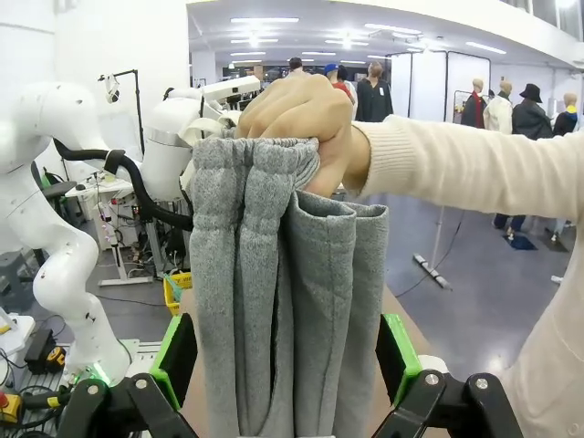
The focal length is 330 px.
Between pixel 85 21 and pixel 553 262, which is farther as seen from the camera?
pixel 85 21

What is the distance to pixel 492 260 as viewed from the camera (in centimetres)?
253.5

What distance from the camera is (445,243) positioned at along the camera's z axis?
2.87 metres

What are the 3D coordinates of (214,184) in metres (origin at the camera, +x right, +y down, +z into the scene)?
(-0.033, -0.019, 0.141)

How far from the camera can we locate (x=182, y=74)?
3445 millimetres

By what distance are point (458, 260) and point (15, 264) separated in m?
3.69

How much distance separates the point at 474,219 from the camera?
3290mm

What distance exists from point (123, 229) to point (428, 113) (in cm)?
501.7

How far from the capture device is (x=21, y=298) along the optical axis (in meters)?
2.13

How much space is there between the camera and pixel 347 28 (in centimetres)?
489.7

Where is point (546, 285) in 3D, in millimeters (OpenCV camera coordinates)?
(2103, 459, 2134)

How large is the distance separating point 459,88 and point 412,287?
4.17 m

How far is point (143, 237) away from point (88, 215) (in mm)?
1134

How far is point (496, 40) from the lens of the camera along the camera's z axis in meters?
3.75

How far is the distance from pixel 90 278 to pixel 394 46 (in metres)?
6.25

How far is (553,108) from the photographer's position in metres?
4.30

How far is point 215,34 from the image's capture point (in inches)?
200.56

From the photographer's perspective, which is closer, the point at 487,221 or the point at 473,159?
the point at 473,159

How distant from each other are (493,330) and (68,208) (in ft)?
13.21

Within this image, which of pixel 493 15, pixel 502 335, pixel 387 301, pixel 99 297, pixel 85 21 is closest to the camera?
pixel 387 301

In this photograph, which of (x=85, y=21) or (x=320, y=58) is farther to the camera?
(x=320, y=58)

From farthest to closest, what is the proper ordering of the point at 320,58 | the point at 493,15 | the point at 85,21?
the point at 320,58
the point at 493,15
the point at 85,21

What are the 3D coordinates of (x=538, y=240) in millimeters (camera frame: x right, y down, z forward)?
(2592, 115, 2789)
